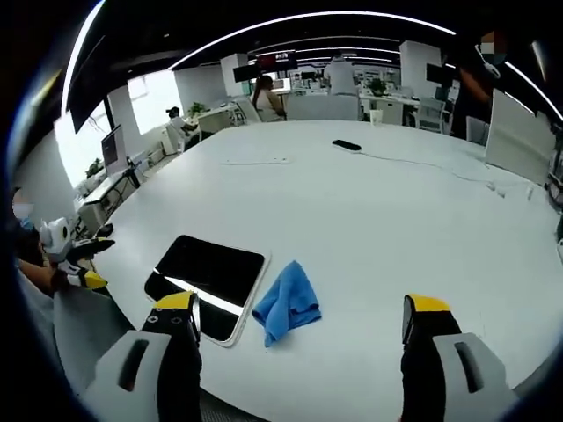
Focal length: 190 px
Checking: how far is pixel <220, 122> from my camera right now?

roughly 114.0 inches

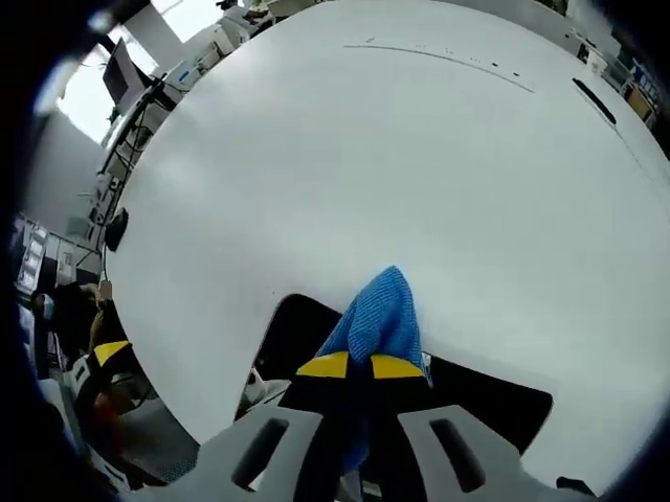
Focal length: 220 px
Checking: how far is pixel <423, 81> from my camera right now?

roughly 7.8 inches

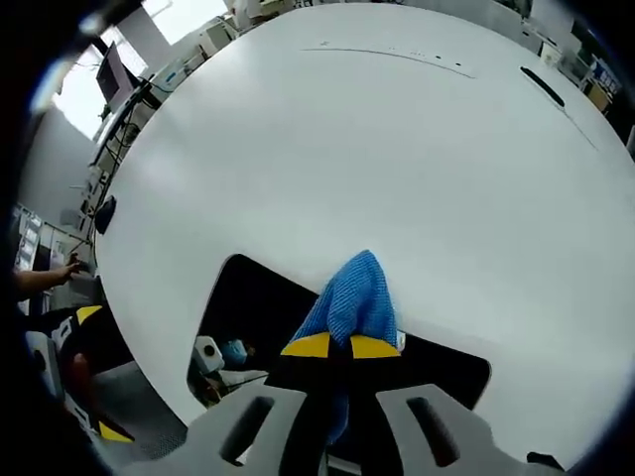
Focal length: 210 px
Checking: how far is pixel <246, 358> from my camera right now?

roughly 5.5 inches

